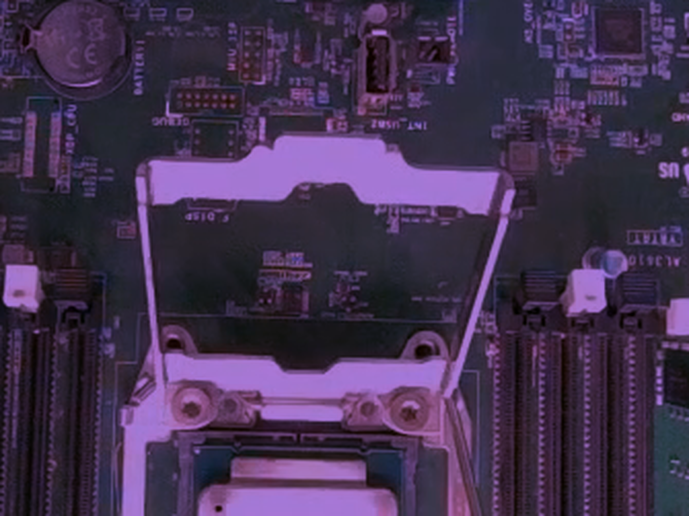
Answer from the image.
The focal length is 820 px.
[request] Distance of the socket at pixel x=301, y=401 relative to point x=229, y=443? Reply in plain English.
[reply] Taking depth into account, point x=229, y=443 and the socket at pixel x=301, y=401 are 0.018 metres apart.
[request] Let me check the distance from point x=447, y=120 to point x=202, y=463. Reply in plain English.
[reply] A string stretched from point x=447, y=120 to point x=202, y=463 would measure 0.093 metres.
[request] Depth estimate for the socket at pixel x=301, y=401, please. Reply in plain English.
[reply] The picture puts the socket at pixel x=301, y=401 at a depth of 0.174 metres.
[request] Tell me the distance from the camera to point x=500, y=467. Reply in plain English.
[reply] Relative to the camera, point x=500, y=467 sits at a depth of 0.182 metres.
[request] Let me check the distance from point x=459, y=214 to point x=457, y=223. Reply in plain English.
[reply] The segment joining point x=459, y=214 and point x=457, y=223 has a length of 0.002 metres.
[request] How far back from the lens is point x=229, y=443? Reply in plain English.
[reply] Seen from the camera, point x=229, y=443 lies at a depth of 0.173 metres.
